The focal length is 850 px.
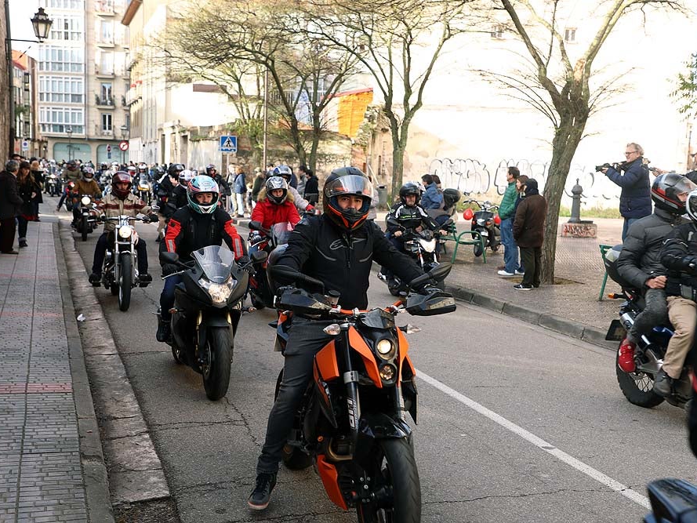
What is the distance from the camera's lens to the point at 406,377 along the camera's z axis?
13.0 ft

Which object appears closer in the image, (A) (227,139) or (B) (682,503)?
(B) (682,503)

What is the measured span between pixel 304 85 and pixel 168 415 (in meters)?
28.7

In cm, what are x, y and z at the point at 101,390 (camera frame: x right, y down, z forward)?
(-204, 107, 700)

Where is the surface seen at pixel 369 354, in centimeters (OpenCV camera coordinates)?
(10, 42, 380)

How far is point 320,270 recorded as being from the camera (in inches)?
180

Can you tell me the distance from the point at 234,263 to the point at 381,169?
1247 inches

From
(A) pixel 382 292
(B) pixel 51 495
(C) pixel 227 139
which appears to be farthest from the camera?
(C) pixel 227 139

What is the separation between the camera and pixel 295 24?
2740 centimetres

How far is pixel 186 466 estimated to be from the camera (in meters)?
5.20

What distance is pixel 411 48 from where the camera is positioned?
34346mm

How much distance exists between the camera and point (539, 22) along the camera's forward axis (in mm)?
13821

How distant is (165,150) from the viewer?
61671 mm

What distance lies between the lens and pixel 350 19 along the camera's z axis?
22908 mm

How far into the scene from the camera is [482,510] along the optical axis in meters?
4.52

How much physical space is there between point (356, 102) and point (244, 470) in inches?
1249

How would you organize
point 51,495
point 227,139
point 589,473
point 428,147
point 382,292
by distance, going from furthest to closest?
1. point 428,147
2. point 227,139
3. point 382,292
4. point 589,473
5. point 51,495

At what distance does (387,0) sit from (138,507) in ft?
35.7

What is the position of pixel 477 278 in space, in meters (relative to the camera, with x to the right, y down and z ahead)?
(2.27, 0.31, 14.94)

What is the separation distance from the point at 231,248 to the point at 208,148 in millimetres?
39719

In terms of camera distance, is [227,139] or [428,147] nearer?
[227,139]

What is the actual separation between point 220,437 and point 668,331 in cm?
345
